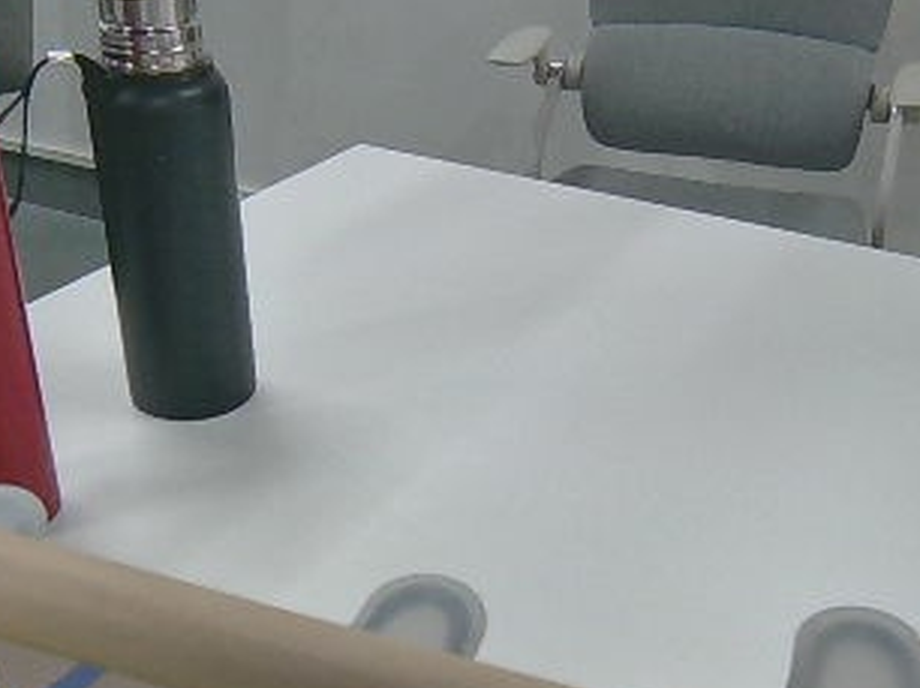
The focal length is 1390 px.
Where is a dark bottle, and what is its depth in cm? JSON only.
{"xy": [154, 100], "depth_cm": 68.3}
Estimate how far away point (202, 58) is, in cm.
70.4
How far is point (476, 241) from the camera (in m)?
1.01
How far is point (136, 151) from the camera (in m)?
0.69
